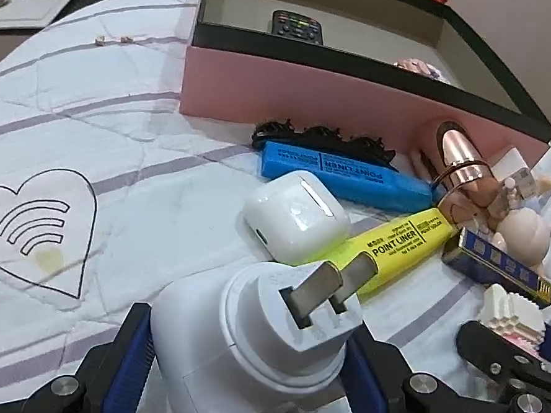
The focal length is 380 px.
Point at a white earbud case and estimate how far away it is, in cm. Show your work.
Pixel: (295, 217)
Opposite edges: (269, 181), (322, 251)
Span in pixels = sqrt((322 - 269)**2 + (251 - 181)**2) = 88 px
Actual span ~ 4.0 cm
Depth = focal length * actual span / span in pixels = 380 * 4.0 / 88 = 17.3 cm
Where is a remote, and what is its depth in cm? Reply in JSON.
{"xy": [299, 26], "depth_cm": 28.7}
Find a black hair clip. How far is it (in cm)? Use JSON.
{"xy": [323, 136], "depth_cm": 21.7}
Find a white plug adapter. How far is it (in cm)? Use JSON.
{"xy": [243, 363], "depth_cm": 8.0}
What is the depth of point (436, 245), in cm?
18.5
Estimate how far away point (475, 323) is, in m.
0.150
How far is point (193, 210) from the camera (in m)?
0.174
